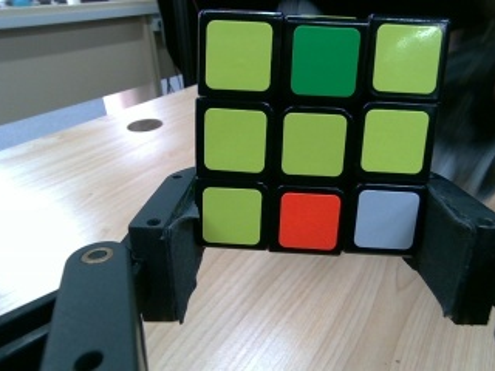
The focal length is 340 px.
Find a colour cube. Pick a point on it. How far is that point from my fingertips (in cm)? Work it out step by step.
Where the fingertips would meet: pixel (296, 191), depth: about 11.2 cm
Colour cube: pixel (316, 108), depth: about 8.2 cm
Forward = object depth - fingertip depth = 8.2 - 11.2 = -3.0 cm
Right of the fingertips: about 0.2 cm
Down from the fingertips: about -2.1 cm
Straight-line distance = sqrt(forward^2 + right^2 + down^2) = sqrt((-3.0)^2 + 0.2^2 + (-2.1)^2) = 3.7 cm
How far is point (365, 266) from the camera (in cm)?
24.5
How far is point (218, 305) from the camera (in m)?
0.216
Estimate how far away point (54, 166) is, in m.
0.376
